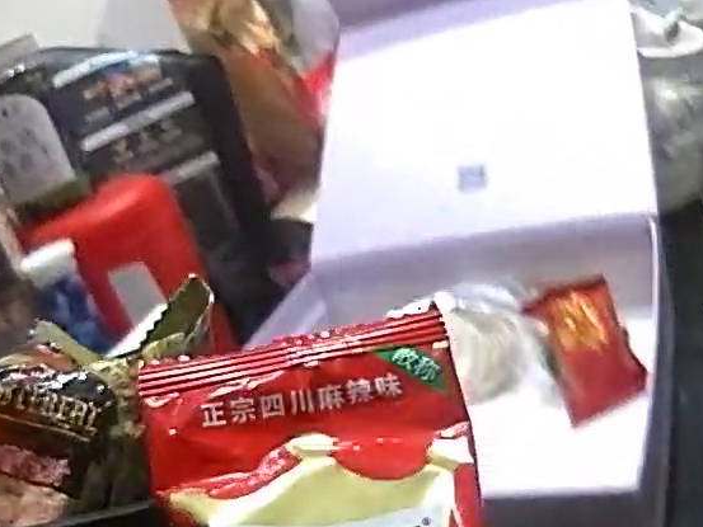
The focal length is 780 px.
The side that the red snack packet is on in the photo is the right.
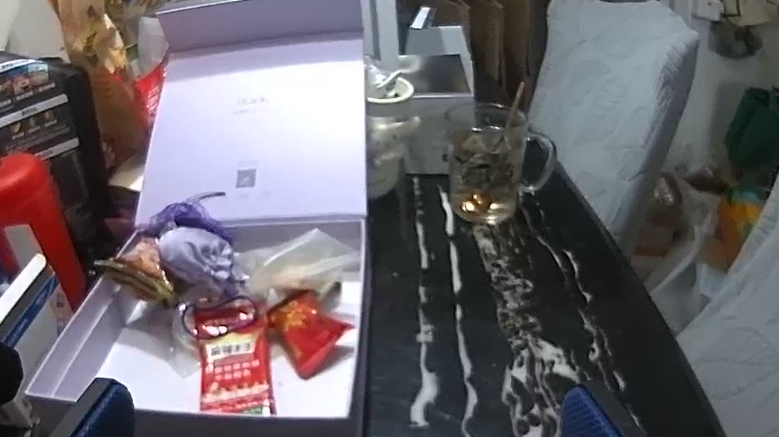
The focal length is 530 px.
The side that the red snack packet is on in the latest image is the left.
